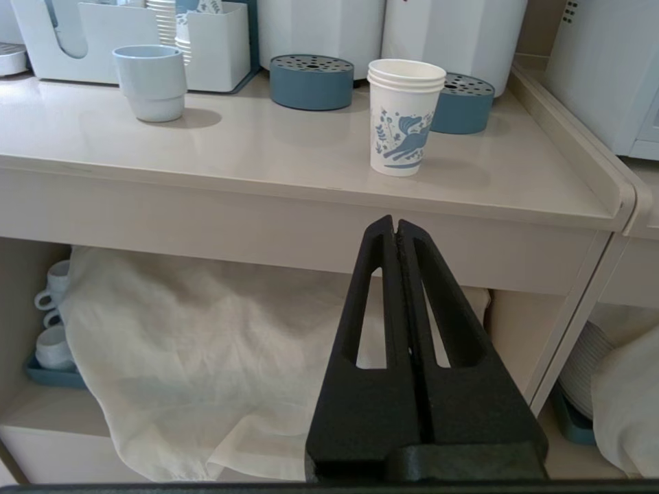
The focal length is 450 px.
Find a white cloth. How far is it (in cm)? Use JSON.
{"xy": [202, 335], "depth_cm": 71.1}
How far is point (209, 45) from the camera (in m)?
0.604
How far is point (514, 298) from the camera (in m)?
0.656
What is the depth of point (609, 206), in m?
0.426
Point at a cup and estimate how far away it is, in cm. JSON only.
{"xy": [150, 66], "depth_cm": 49.0}
